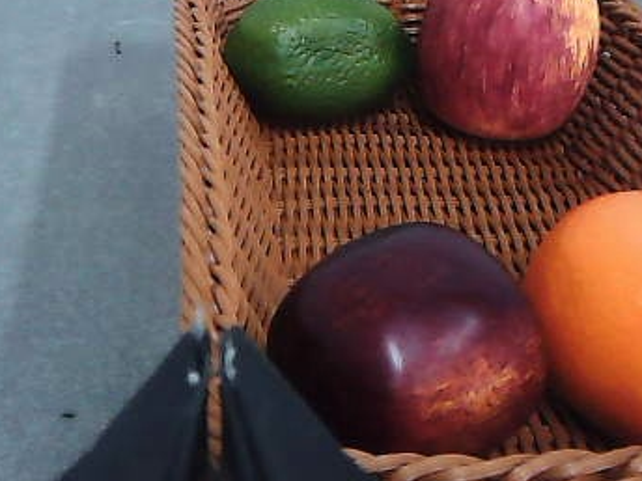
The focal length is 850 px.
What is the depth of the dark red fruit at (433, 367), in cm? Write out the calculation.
Actual size ~ 5.9 cm
Edges: (336, 253), (499, 444)
Apparent size = sqrt((499 - 336)**2 + (444 - 253)**2) = 251 px
Depth = focal length * actual size / apparent size = 850 * 5.9 / 251 = 20.0 cm
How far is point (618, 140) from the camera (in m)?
0.338
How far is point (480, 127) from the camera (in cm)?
35.1
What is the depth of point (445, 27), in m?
0.347
